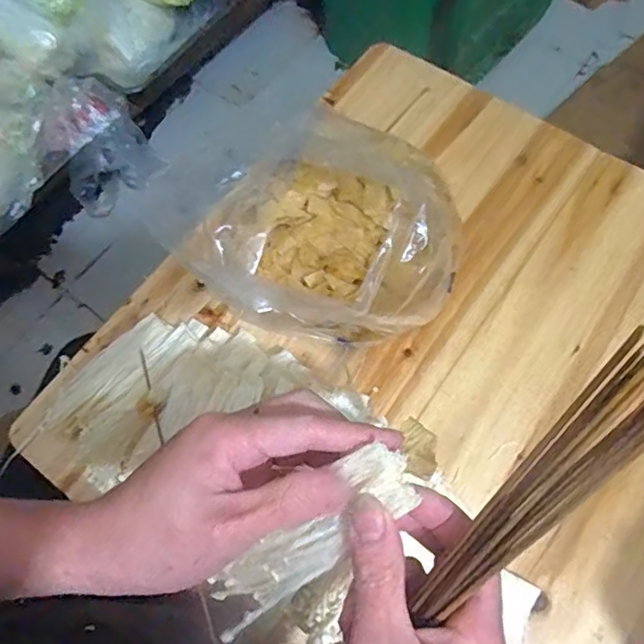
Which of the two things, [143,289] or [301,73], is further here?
[301,73]

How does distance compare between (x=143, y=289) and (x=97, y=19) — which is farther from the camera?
(x=97, y=19)

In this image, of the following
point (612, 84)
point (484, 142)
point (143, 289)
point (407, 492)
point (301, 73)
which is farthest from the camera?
point (301, 73)

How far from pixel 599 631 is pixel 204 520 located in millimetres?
433

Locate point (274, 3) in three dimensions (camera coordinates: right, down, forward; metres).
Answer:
(-0.124, -0.835, 1.489)

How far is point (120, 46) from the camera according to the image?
1.133 metres

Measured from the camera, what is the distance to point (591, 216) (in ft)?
2.227

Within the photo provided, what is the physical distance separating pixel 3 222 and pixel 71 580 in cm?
94.9

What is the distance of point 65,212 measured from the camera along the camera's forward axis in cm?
136.9

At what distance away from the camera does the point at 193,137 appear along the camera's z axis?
1581mm

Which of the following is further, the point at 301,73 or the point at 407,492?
the point at 301,73

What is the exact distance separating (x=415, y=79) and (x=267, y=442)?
639 millimetres

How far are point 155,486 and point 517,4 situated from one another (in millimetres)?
1336

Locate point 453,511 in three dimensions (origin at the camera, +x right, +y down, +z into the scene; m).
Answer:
(0.065, 0.093, 0.280)

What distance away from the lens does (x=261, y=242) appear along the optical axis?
58.0cm

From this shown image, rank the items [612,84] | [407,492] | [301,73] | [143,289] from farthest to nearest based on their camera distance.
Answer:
1. [301,73]
2. [612,84]
3. [143,289]
4. [407,492]

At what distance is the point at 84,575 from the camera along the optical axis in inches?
10.44

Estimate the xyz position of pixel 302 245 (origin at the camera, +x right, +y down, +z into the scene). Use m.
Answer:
(-0.020, -0.080, 0.597)

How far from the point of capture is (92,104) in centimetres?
107.6

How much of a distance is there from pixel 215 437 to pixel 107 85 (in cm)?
107.0

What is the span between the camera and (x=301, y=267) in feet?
1.951

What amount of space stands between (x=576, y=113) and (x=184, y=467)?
151.0 centimetres

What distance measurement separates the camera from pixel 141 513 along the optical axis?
10.42 inches
